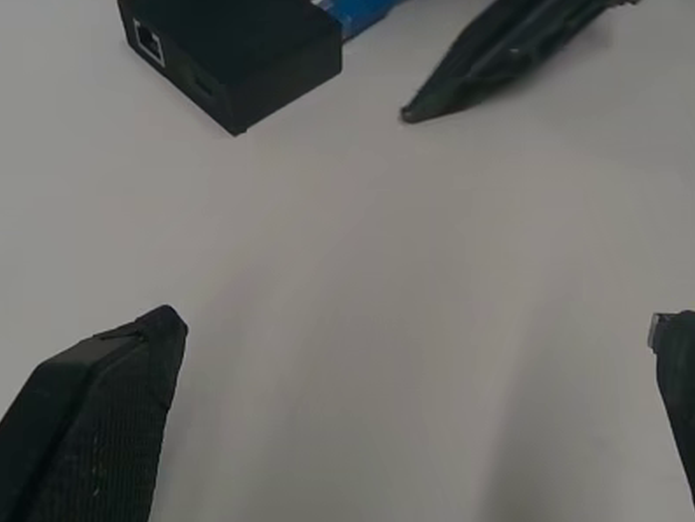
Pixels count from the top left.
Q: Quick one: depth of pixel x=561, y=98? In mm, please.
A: Depth: 212 mm.
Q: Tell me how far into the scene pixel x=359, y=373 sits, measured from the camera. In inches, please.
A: I'd estimate 6.3 in.
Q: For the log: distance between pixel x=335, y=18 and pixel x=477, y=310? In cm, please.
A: About 10.1 cm.
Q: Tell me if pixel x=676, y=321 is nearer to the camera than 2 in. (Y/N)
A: N
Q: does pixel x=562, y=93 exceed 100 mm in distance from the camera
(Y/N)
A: Y
